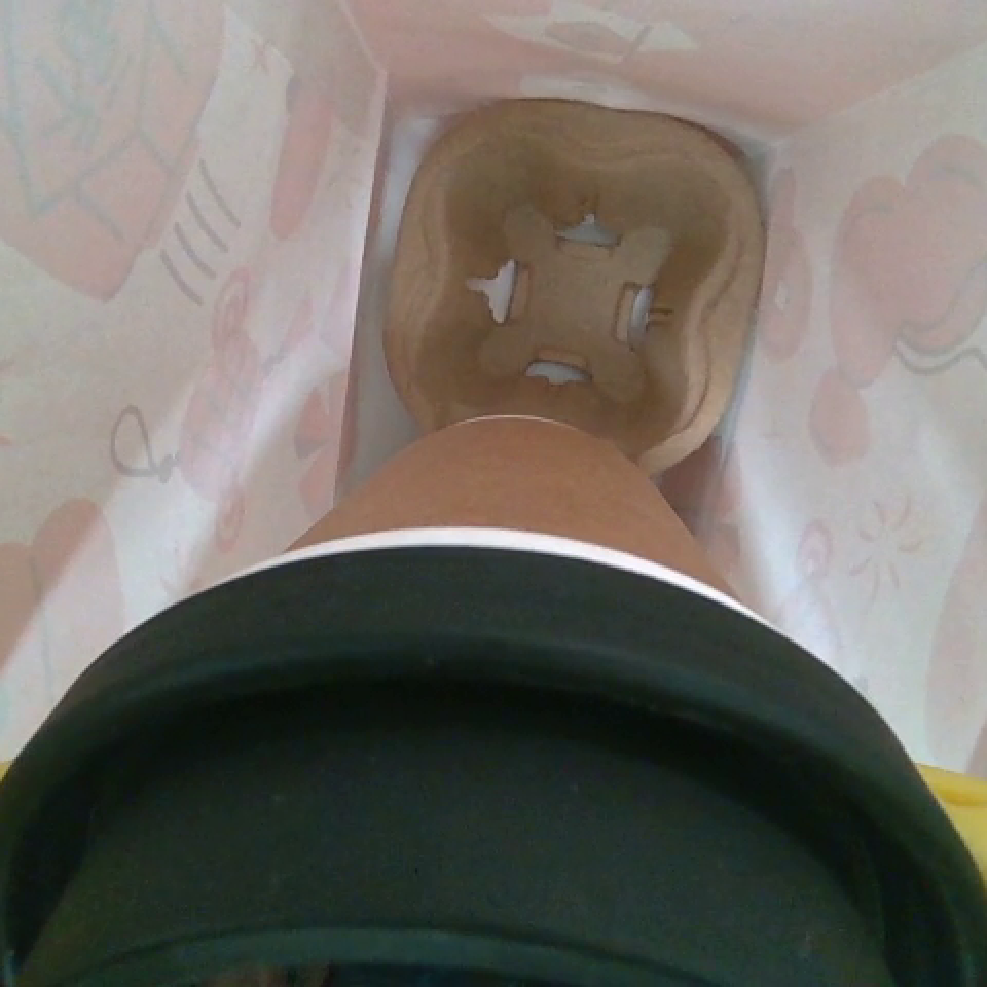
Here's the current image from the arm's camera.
<question>From the tips of the fingers, how far is it to the black lid @ (x=490, y=761)?</question>
<answer>about 4.1 cm</answer>
